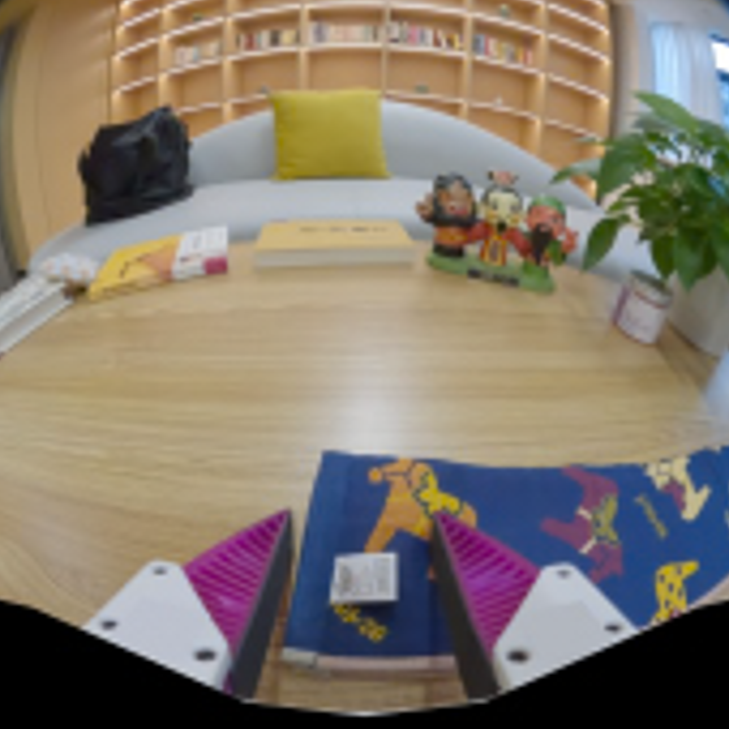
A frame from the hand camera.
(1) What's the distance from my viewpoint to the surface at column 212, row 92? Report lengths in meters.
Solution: about 2.146m
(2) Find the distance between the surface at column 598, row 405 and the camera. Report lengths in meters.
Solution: about 0.282m
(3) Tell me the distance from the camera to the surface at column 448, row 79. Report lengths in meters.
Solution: about 2.121m
